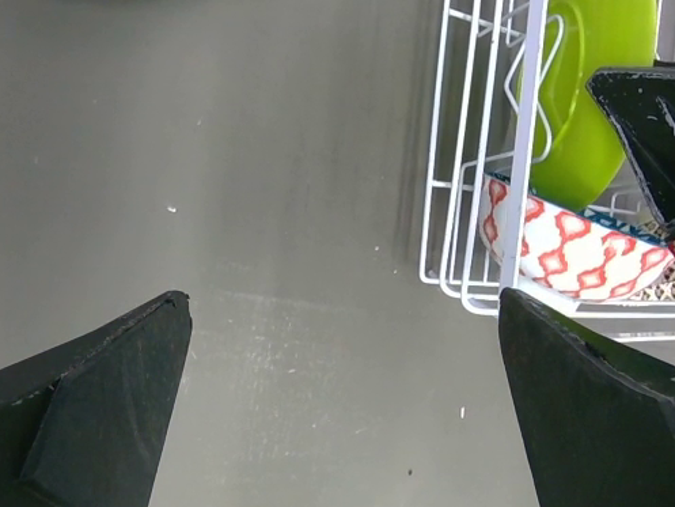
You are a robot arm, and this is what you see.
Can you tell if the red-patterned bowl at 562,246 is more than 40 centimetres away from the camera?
no

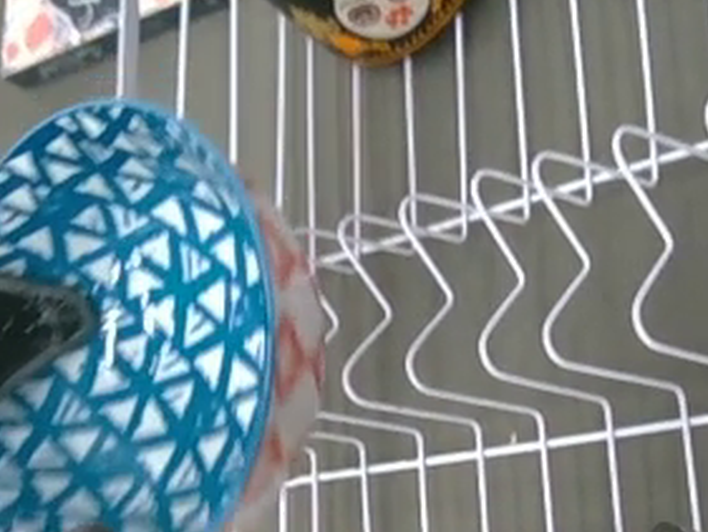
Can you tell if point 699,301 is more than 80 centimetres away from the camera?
no

